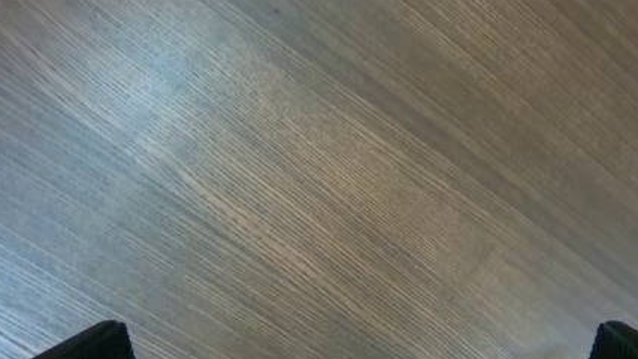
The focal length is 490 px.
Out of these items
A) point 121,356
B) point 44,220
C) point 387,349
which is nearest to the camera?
point 121,356

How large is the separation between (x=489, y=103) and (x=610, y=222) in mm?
134

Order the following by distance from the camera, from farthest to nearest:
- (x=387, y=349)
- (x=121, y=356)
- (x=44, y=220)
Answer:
(x=387, y=349) → (x=44, y=220) → (x=121, y=356)

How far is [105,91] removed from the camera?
30.1cm

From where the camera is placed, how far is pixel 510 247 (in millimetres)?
339

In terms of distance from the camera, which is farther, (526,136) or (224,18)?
(526,136)

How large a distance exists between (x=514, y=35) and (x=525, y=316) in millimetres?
205

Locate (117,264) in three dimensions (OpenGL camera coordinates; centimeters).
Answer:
(-12.0, -5.0, -30.3)

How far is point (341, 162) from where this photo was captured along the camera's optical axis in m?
0.321

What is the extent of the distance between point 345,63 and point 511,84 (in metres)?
0.123

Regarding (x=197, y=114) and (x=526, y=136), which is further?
(x=526, y=136)

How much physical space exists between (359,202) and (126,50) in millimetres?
172

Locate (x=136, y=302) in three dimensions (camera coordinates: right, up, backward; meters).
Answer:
(-0.109, -0.074, -0.305)

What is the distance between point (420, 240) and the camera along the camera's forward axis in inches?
12.99

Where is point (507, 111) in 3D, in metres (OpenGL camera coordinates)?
(0.136, 0.049, -0.338)

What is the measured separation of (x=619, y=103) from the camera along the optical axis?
1.151 feet

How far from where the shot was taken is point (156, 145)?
0.305 meters

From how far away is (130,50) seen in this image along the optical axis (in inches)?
11.92

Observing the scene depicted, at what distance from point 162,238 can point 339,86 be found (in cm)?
14.7

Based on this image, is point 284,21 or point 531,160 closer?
point 284,21

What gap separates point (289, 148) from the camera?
1.039ft

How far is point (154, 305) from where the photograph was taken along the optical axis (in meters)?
0.307

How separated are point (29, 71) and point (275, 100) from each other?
142 mm
